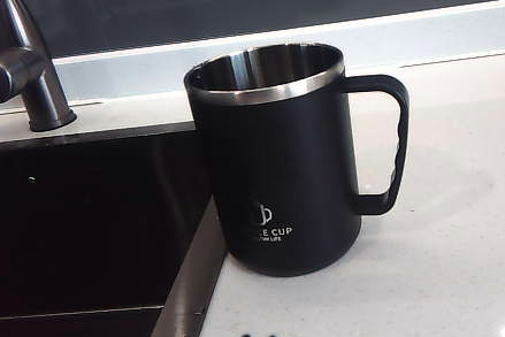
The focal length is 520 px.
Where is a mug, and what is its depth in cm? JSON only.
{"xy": [269, 105], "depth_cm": 23.4}
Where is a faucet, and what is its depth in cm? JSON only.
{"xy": [23, 69], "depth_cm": 51.8}
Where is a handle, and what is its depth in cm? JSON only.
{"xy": [368, 205], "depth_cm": 29.3}
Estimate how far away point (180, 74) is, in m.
0.617
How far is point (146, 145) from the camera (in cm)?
49.1
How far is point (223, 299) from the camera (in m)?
0.277
